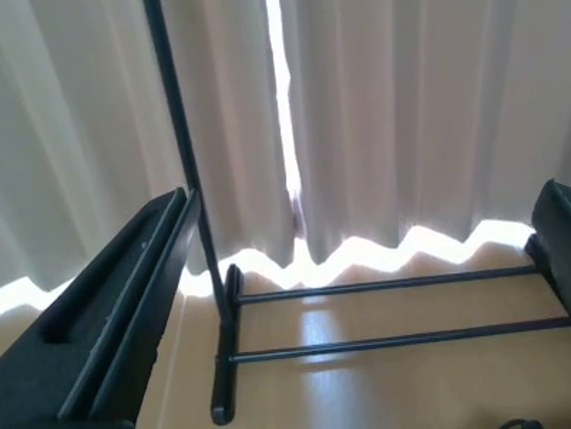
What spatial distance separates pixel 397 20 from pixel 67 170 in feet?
2.38

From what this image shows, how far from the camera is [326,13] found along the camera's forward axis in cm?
82.1

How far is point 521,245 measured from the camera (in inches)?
43.73

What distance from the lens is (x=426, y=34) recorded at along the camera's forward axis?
843 mm

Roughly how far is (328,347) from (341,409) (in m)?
0.14

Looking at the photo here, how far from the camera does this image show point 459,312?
983mm

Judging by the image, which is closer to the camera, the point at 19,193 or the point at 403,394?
the point at 403,394

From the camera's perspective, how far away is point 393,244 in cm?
110.4

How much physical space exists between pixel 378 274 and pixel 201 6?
2.237ft

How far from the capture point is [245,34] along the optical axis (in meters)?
0.83

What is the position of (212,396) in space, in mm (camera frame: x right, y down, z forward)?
(-135, 339, 875)

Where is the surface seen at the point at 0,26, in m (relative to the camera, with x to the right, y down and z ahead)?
(-0.491, -0.325, 0.848)

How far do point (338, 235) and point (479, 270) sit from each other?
0.35m

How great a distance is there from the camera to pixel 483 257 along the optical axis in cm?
110.2

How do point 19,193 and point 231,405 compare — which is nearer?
point 231,405

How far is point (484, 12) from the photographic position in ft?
2.60

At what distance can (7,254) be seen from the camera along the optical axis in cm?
114.0

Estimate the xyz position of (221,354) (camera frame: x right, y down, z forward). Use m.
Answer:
(-0.129, 0.280, 0.949)

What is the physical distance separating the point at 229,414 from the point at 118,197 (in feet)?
1.67

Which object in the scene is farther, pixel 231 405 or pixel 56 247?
pixel 56 247

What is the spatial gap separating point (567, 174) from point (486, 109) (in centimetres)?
29.9
